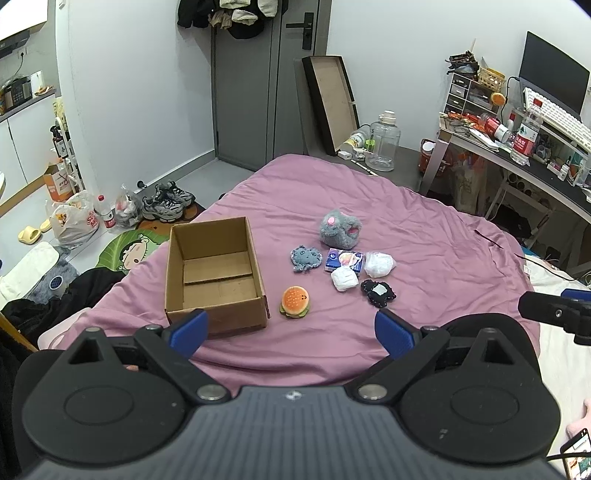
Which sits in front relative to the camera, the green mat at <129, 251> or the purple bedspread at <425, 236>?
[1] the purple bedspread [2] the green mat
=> 1
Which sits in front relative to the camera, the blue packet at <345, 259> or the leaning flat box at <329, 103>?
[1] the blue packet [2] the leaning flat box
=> 1
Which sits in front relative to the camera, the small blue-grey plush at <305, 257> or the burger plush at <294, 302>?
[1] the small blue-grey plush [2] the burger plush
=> 2
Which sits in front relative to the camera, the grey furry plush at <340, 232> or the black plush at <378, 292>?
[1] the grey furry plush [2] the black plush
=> 2
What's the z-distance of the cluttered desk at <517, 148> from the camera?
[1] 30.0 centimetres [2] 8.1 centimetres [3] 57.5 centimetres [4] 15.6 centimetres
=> 3
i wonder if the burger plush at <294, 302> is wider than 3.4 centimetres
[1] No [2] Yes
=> 2
